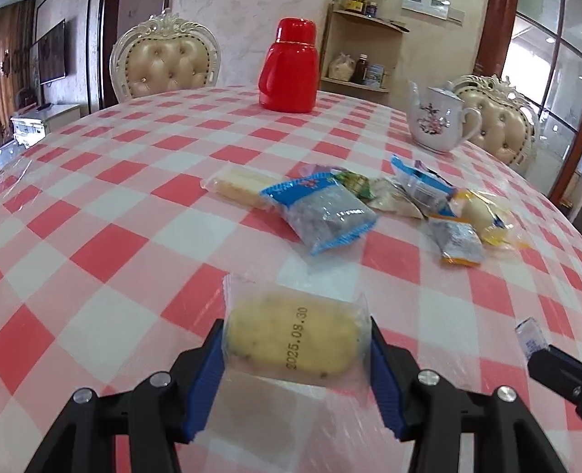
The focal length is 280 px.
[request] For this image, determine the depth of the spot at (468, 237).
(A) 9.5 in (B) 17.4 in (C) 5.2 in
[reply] (A) 9.5 in
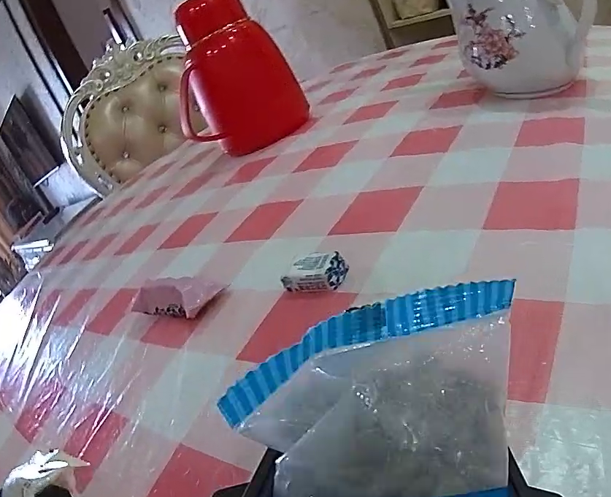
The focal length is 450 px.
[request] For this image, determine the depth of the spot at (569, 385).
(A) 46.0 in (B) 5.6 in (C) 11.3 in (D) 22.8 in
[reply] (B) 5.6 in
